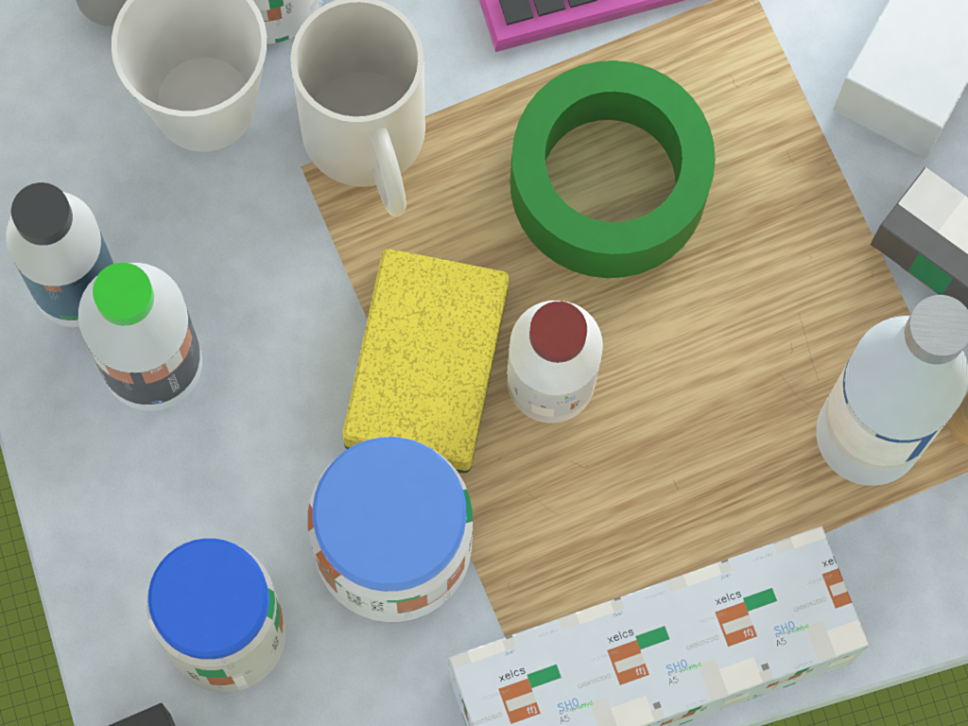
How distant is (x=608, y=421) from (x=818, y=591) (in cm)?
16.4

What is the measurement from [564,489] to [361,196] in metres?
0.204

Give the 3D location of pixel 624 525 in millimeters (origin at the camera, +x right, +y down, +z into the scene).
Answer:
(77, 89, 1530)

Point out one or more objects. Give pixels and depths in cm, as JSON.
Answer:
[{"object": "sponge", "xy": [427, 354], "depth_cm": 152.1}, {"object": "bottle", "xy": [553, 361], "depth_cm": 145.0}]

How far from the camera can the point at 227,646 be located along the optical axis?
54.55 inches

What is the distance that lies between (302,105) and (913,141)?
350 millimetres

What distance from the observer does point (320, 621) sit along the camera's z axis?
1515mm

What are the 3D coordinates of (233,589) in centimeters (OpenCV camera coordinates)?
(-12.6, 11.4, 139.3)

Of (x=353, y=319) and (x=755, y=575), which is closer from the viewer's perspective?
(x=755, y=575)

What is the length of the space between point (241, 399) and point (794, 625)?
0.333 metres

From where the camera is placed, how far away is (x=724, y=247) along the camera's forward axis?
1.570 meters

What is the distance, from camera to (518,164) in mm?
1530

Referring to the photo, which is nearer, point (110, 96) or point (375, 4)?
point (375, 4)

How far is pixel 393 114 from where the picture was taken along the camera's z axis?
1.475 m

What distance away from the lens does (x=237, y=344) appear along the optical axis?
61.15 inches

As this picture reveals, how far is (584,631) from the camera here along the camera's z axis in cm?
144.7

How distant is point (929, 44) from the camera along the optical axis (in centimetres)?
154.4
